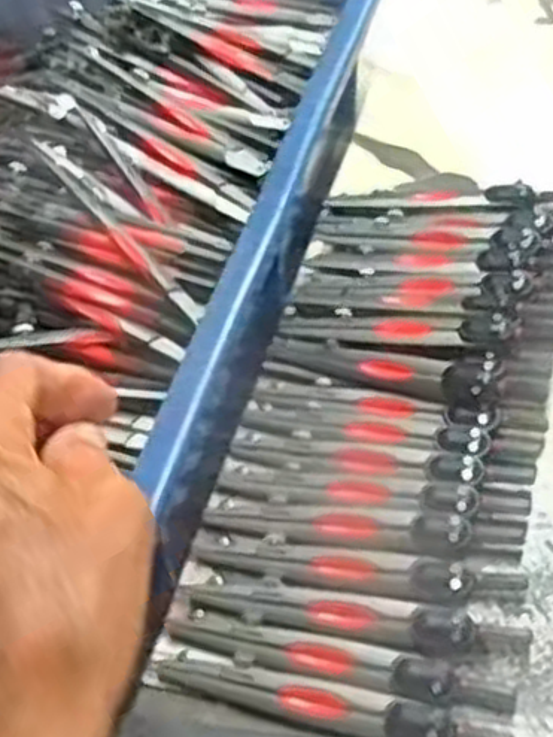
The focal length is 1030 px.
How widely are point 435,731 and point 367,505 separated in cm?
9.6

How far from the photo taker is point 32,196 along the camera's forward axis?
43.3cm

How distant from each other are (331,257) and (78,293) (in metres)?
0.143

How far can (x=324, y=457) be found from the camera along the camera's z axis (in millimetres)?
431

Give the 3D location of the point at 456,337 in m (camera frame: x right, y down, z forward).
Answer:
(0.079, -0.013, 0.447)

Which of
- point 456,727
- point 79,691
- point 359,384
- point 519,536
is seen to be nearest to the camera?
point 79,691

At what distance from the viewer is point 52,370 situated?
11.87 inches

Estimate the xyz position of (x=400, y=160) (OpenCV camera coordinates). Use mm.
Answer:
(68, -114, 560)

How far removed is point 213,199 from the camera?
0.446 meters

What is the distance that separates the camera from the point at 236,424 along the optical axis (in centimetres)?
45.7

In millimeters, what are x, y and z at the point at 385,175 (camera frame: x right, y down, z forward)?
(59, -104, 550)

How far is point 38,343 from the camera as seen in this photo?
0.403 metres

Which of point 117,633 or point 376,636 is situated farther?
point 376,636

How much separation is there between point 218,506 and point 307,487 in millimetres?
38

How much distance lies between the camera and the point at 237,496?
0.428 meters

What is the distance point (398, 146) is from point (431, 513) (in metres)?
0.247

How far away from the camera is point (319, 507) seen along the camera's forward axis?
1.364 ft

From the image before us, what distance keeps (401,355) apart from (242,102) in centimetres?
14.7

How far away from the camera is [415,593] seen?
1.268ft

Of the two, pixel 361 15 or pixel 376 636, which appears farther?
pixel 361 15

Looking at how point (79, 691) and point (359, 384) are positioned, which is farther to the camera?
point (359, 384)

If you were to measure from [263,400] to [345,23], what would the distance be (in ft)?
0.667

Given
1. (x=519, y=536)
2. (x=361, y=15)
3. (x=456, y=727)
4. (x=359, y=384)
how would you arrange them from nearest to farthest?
(x=456, y=727)
(x=519, y=536)
(x=359, y=384)
(x=361, y=15)
